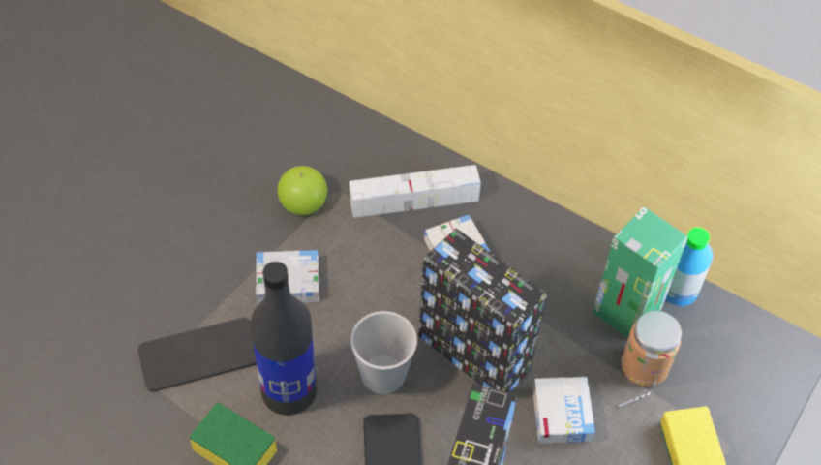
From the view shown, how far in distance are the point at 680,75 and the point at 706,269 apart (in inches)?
11.76

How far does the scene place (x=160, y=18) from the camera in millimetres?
2123

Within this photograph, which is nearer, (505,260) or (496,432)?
(496,432)

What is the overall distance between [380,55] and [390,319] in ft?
2.25

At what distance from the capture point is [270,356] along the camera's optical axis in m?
1.58

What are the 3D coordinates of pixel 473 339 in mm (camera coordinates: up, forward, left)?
(-142, 1665, -84)

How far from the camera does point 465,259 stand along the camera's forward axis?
161.8cm

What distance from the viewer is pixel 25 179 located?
192.4 cm

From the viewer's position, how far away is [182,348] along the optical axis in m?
1.75

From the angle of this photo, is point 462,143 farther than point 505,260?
Yes

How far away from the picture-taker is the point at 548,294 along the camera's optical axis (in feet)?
6.00

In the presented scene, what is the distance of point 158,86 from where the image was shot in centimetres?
203.7

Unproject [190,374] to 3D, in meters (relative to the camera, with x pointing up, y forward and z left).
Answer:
(-0.195, 1.731, 0.303)

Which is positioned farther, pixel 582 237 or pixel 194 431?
pixel 582 237

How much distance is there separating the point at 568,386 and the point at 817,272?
1.744ft

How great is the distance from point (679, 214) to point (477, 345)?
574 millimetres

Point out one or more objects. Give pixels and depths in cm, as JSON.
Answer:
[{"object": "phone", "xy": [197, 355], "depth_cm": 174.9}, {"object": "jar", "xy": [651, 348], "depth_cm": 166.5}]

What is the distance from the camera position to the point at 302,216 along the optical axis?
1.90m
